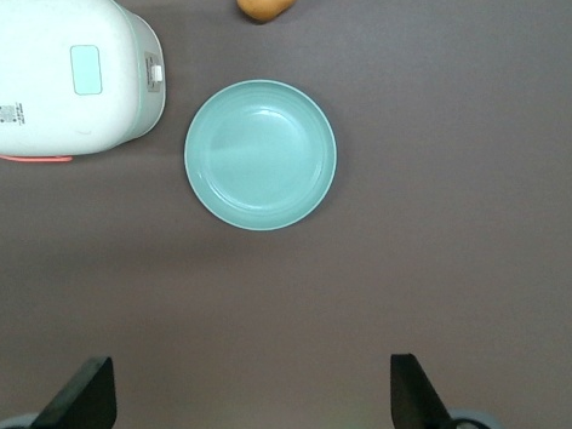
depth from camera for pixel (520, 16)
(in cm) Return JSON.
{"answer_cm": 58.5}
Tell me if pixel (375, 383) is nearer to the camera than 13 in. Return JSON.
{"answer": false}
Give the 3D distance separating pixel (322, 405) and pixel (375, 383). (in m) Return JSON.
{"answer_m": 0.086}
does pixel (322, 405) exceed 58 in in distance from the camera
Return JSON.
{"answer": false}
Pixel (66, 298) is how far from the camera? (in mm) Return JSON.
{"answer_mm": 681}
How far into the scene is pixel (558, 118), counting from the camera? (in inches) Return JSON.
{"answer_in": 24.3}
